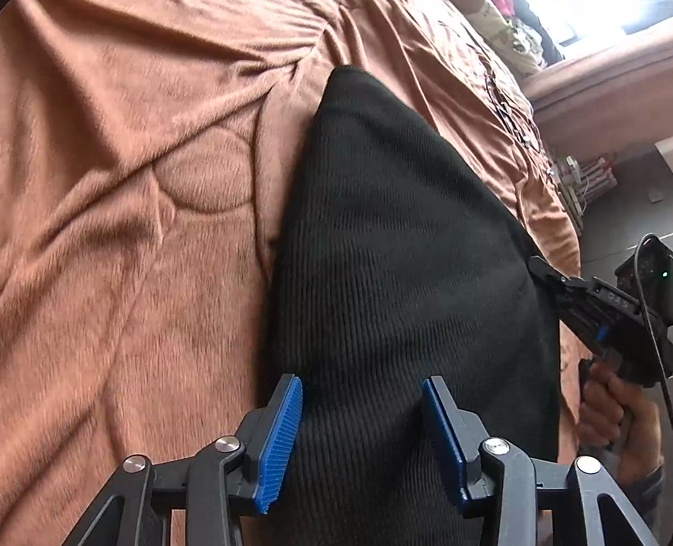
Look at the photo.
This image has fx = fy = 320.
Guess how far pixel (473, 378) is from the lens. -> In this image, the depth of pixel (473, 378) is roughly 6.0 inches.
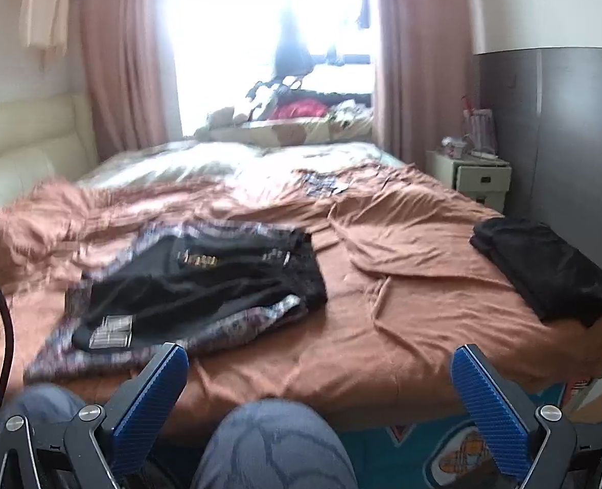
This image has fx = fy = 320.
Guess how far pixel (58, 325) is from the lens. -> In this image, the depth of pixel (58, 325) is roughly 18.4 inches.
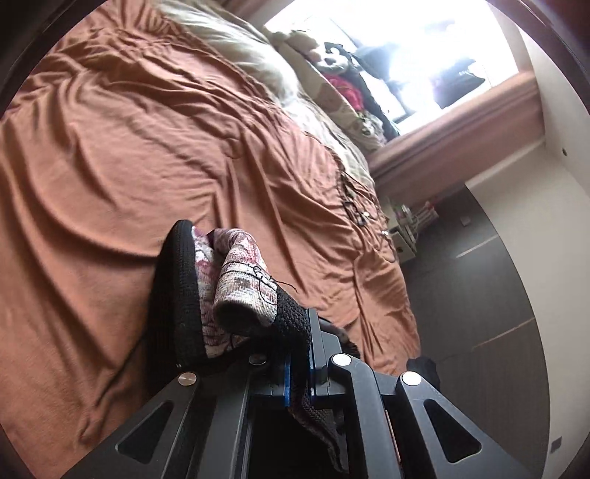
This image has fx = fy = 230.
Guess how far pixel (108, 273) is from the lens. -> In this image, the depth of pixel (108, 273) is roughly 6.3 inches.
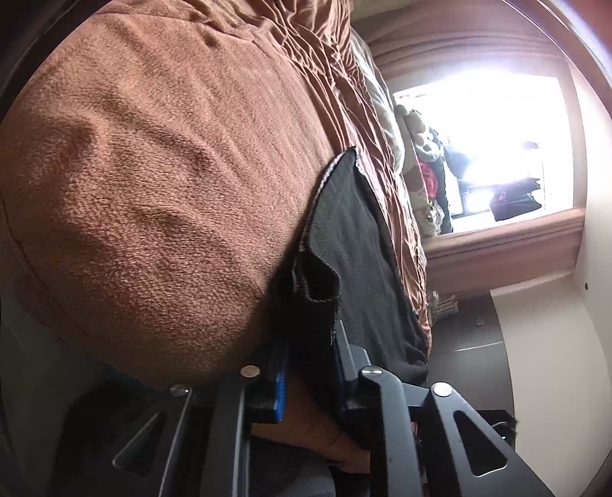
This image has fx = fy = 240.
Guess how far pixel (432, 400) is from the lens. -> In this image, the depth of pixel (432, 400) is roughly 2.5 inches.
